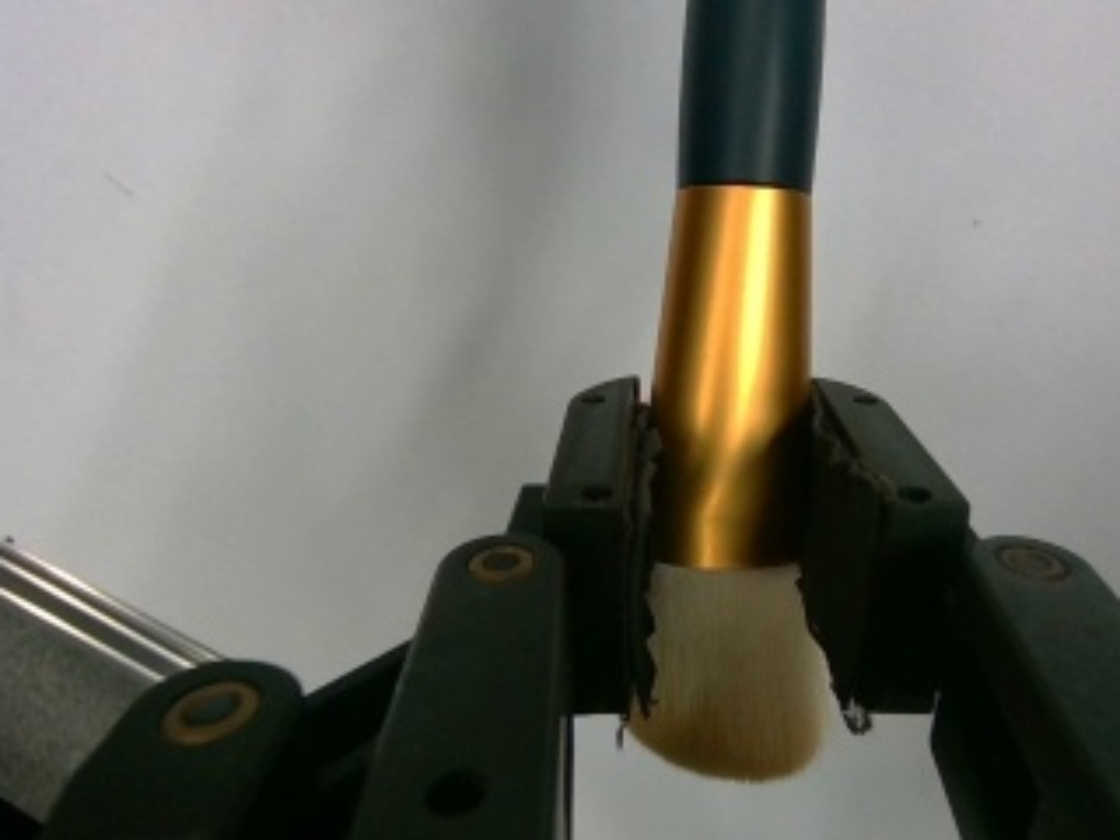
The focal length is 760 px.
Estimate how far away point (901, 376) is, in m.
0.203
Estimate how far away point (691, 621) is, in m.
0.095
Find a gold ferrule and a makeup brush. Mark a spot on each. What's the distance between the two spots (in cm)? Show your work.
Gold ferrule: at (729, 386), depth ≈ 9.6 cm
Makeup brush: at (729, 726), depth ≈ 9.4 cm
Difference across the image ≈ 4.2 cm
Depth difference = 9.6 - 9.4 = 0.2 cm
Distance = √(difference across the image² + depth difference²) = √(4.2² + 0.2²) = 4.2 cm
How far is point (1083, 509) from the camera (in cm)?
20.8
